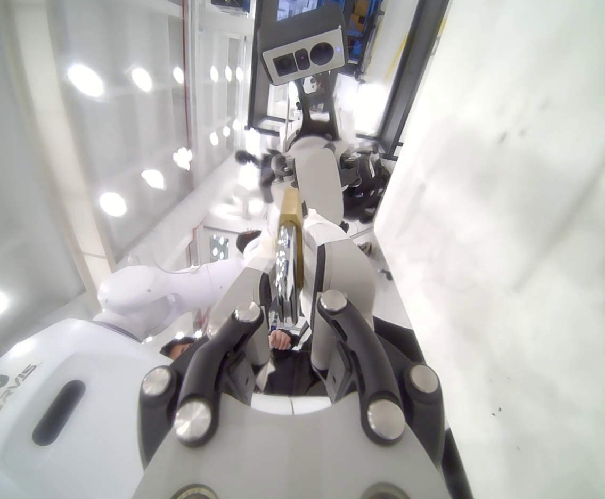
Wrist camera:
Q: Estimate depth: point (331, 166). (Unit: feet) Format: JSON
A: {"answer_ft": 0.6}
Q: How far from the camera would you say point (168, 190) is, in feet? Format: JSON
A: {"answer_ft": 16.2}
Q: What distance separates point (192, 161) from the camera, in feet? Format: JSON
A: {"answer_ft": 17.4}
